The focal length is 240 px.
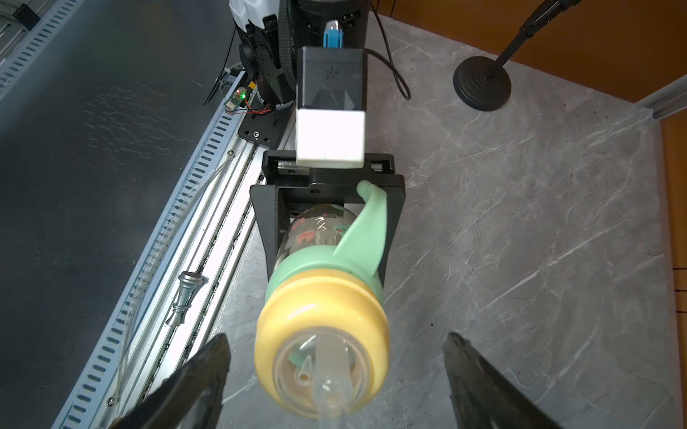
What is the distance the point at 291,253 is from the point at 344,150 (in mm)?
58

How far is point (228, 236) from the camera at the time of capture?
378 mm

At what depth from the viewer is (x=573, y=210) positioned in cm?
43.9

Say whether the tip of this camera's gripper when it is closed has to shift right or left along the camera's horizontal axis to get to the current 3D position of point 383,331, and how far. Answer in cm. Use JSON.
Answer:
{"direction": "right", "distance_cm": 1.8}

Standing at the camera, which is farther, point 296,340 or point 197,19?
point 197,19

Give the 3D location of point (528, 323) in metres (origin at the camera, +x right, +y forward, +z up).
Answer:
(0.305, 0.381, -0.167)

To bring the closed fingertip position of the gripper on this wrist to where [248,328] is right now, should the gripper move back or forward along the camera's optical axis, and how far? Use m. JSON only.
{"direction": "forward", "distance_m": 0.251}

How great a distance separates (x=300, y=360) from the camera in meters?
0.093

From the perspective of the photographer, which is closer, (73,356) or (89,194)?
(73,356)

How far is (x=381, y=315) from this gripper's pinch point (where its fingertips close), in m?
0.021

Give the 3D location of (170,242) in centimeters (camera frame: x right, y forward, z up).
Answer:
(-25.3, 36.7, -4.7)

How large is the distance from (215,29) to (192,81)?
4.76 inches

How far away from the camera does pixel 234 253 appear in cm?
37.2

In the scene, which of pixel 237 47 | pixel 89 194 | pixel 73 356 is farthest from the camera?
pixel 237 47

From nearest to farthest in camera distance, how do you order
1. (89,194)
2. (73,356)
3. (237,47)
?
(73,356), (89,194), (237,47)

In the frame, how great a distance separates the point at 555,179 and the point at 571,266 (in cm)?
15.1

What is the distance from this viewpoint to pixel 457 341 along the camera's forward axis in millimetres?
86

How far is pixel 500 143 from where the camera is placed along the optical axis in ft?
1.520

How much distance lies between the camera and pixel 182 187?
0.390 meters

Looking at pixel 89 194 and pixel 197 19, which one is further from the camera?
pixel 197 19

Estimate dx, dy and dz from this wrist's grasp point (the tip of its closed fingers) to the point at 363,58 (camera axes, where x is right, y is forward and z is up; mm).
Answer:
(11, 6, 110)

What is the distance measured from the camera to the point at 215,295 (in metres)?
0.356

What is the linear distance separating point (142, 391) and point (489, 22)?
84.1 centimetres

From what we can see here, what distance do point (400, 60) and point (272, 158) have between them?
0.445 m

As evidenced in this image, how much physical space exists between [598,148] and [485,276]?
363 millimetres

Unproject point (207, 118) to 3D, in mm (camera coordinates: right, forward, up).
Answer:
(-227, 424, 150)

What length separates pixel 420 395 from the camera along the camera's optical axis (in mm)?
342
